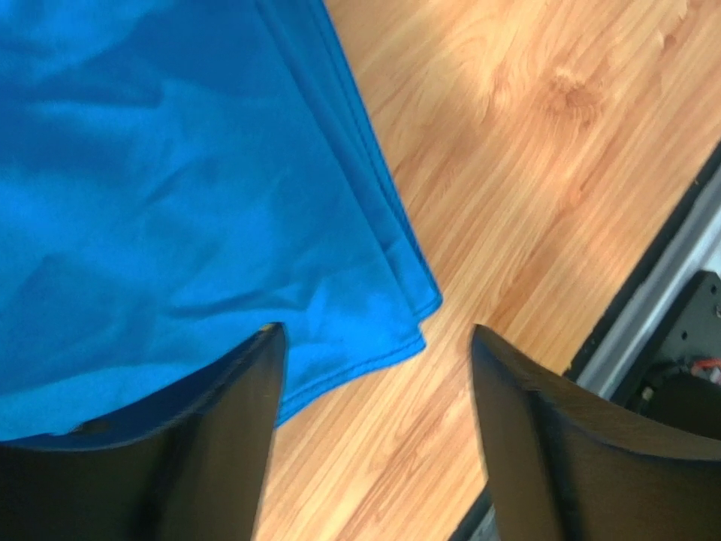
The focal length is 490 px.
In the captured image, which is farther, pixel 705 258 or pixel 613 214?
pixel 705 258

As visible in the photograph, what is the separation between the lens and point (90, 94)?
0.171 m

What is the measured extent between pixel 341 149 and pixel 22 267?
12.6cm

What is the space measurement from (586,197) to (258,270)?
19.2 cm

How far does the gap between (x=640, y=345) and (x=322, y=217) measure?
23.9cm

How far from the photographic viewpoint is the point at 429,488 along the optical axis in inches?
10.40

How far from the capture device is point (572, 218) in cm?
27.5

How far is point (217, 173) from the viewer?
192 millimetres

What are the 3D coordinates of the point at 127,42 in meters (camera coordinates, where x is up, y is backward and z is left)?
(0.079, -0.173, 0.081)

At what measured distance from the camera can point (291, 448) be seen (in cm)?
22.5

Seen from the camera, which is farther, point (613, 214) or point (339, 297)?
point (613, 214)

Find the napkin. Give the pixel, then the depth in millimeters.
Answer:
(119,203), 180 millimeters

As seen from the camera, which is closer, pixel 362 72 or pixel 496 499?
pixel 496 499

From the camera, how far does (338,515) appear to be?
0.242m

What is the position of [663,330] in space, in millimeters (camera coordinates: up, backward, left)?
(-40, -316, -203)

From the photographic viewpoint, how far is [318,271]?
0.705 ft

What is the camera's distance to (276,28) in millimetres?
191
